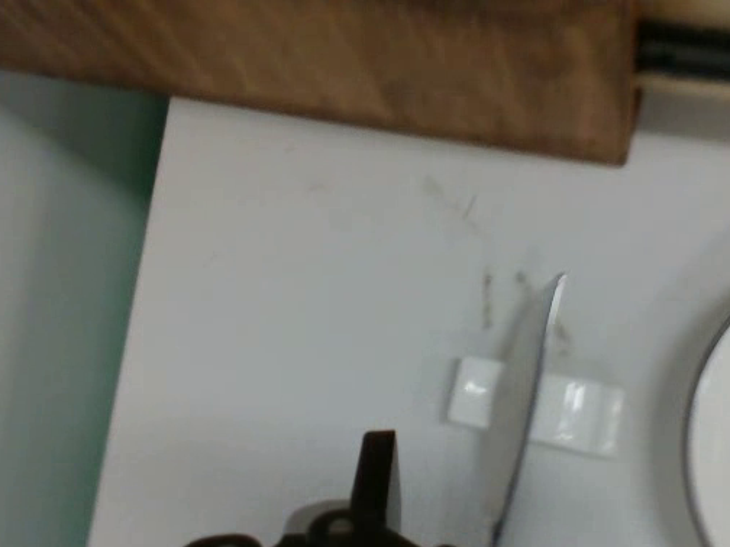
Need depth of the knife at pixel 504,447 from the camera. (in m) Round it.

about 0.39 metres

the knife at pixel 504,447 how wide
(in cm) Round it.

about 2 centimetres

